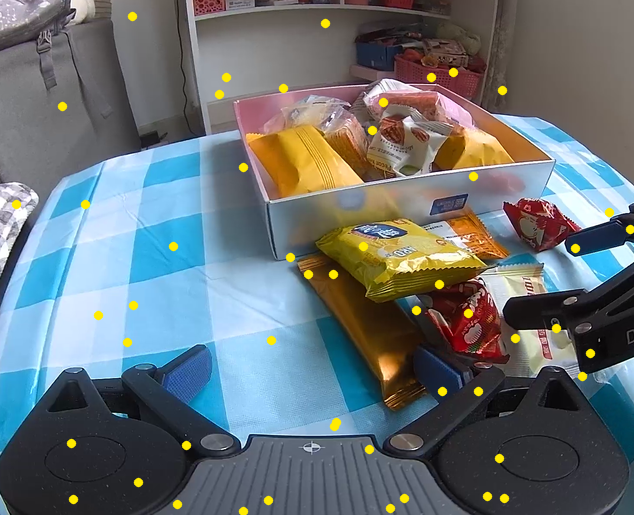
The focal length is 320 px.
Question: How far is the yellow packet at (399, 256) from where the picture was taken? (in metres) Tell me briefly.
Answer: It's 0.137 m away.

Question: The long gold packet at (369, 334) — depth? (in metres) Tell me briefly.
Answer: Approximately 0.152 m.

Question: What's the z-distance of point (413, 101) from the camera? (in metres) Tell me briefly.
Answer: About 0.227 m.

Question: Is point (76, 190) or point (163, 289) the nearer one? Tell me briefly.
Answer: Point (163, 289), by the look of it.

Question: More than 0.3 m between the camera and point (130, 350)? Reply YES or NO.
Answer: NO

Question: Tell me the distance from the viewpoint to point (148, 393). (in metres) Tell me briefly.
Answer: 0.075 m or so.

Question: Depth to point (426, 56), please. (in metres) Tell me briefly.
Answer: About 0.857 m from the camera.

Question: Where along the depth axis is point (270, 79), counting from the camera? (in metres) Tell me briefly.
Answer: Maybe 1.104 m.

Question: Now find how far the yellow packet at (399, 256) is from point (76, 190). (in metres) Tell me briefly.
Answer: The distance is about 0.321 m.

